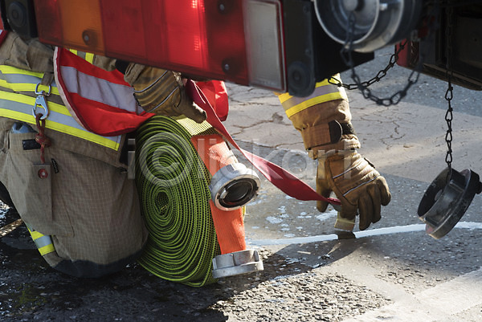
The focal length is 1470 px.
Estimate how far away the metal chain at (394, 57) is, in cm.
303.7
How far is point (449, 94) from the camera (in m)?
3.209
